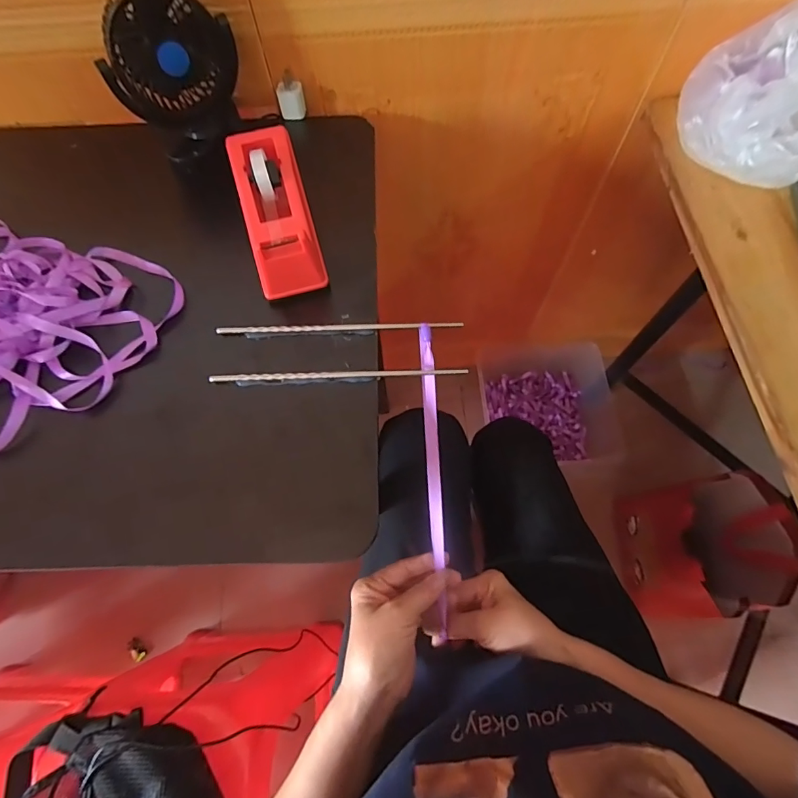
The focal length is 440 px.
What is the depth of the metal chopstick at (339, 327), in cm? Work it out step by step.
Edge pixels: (214, 331), (463, 324)
Physical span ≈ 22.6 cm
Apparent span = sqrt((463 - 214)^2 + (331 - 324)^2) = 249 px
Depth = focal length * physical span / apparent span = 440 * 22.6 / 249 = 39.9 cm
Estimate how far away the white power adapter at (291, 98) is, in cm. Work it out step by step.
Edge pixels: (285, 69), (295, 121)
Physical span ≈ 6.0 cm
Apparent span = sqrt((295 - 285)^2 + (121 - 69)^2) = 53 px
Depth = focal length * physical span / apparent span = 440 * 6.0 / 53 = 49.8 cm
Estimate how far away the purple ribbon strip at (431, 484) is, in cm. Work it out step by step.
Edge pixels: (425, 323), (443, 642)
Physical span ≈ 29.4 cm
Apparent span = sqrt((443 - 425)^2 + (642 - 323)^2) = 320 px
Depth = focal length * physical span / apparent span = 440 * 29.4 / 320 = 40.4 cm
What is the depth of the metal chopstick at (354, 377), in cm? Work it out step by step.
Edge pixels: (208, 378), (467, 373)
Physical span ≈ 22.7 cm
Apparent span = sqrt((467 - 208)^2 + (378 - 373)^2) = 259 px
Depth = focal length * physical span / apparent span = 440 * 22.7 / 259 = 38.6 cm
